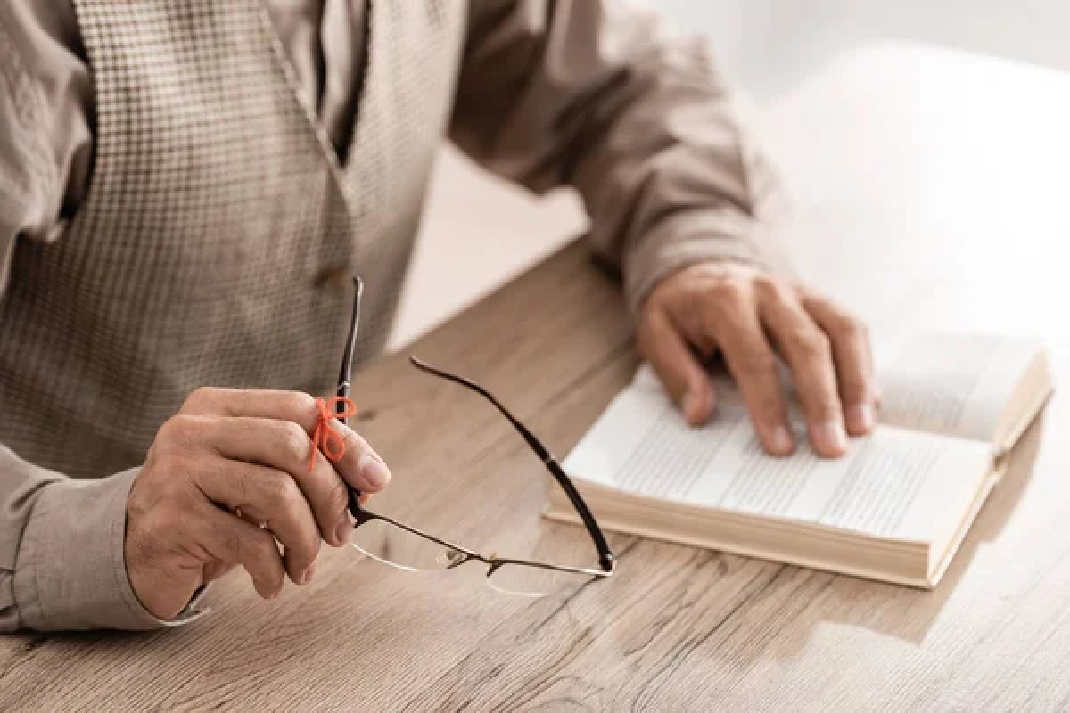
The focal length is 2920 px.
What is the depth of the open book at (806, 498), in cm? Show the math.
Opposite edges: (567, 454), (1007, 454)
Real span: about 22.8 cm
Apparent span = 1007 - 567 = 440 px
Distance from the camera = focal length * real span / apparent span = 2920 * 22.8 / 440 = 151.3 cm
